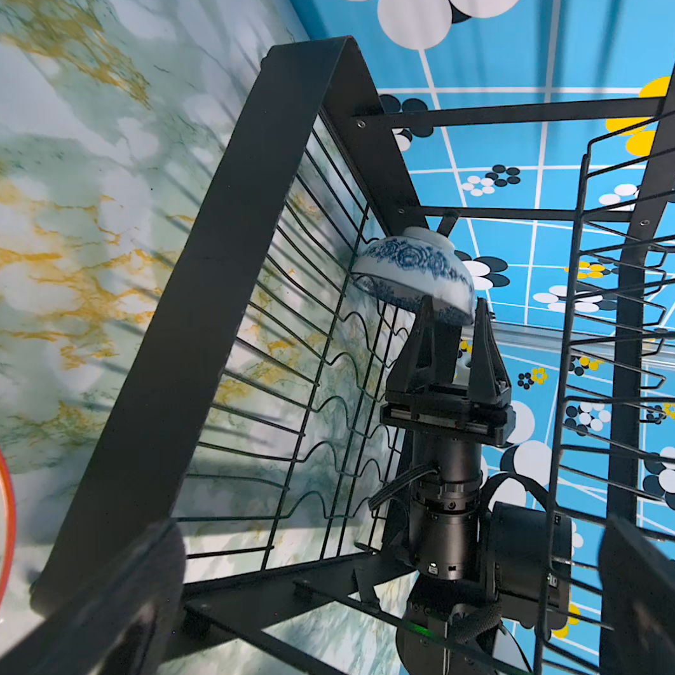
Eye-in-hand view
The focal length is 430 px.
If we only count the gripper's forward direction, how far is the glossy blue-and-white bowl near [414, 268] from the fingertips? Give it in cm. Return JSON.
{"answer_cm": 25.8}
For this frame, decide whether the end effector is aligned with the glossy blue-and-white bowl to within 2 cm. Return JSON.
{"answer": false}
